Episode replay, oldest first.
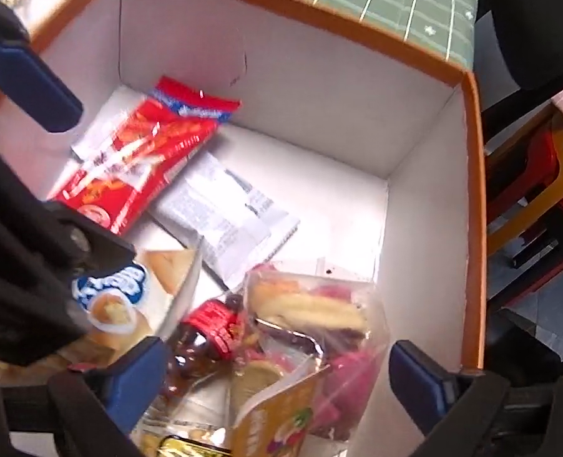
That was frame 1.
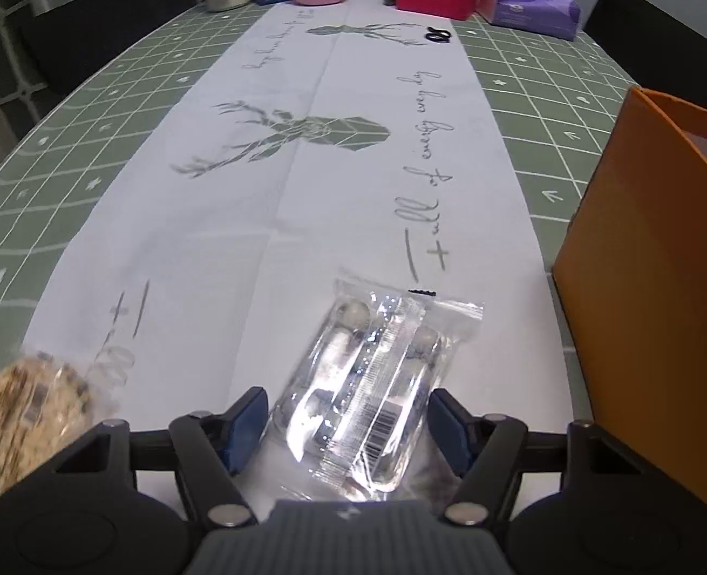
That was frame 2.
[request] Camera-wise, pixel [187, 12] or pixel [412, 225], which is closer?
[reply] Pixel [412, 225].
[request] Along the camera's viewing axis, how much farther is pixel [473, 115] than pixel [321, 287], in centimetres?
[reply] ~11.0 cm.
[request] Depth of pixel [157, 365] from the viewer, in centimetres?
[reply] ~17.4 cm.
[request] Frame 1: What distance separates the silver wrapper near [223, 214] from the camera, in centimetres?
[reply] ~27.5 cm.
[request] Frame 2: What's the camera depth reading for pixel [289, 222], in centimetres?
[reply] ~22.9 cm.
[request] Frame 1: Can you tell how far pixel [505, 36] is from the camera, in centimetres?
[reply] ~58.6 cm.
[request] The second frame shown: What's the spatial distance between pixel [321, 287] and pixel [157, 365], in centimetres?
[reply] ~8.9 cm.
